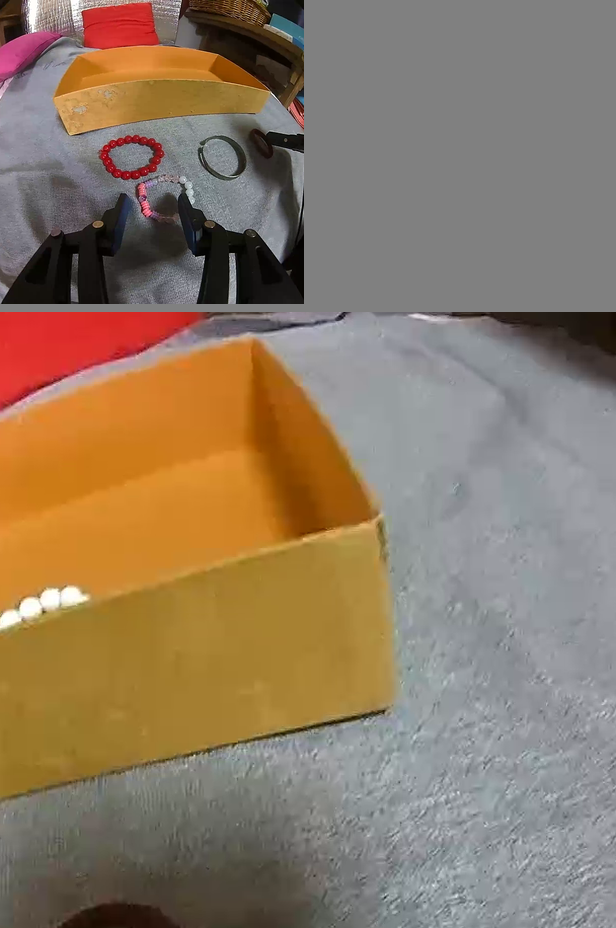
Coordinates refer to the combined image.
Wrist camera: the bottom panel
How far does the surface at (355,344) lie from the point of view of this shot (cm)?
Estimated at 45.1 cm.

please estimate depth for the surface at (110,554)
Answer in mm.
Looks like 271 mm.

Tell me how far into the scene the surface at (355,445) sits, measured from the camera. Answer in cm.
The depth is 31.3 cm.

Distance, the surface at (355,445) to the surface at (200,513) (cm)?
About 9.0 cm, straight-line.

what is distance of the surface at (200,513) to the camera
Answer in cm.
Approximately 28.1 cm.

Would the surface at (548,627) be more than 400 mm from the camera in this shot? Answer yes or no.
No

